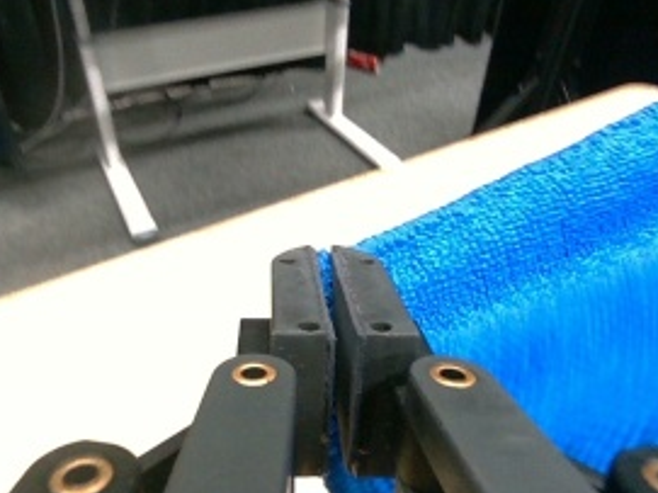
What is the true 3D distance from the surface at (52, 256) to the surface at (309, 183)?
The distance is about 2.4 feet.
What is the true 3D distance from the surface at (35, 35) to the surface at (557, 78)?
The distance is about 4.8 feet.
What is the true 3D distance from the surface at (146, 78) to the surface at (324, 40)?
The distance is about 1.8 feet.
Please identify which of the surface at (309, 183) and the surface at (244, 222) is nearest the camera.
The surface at (244, 222) is the nearer one.
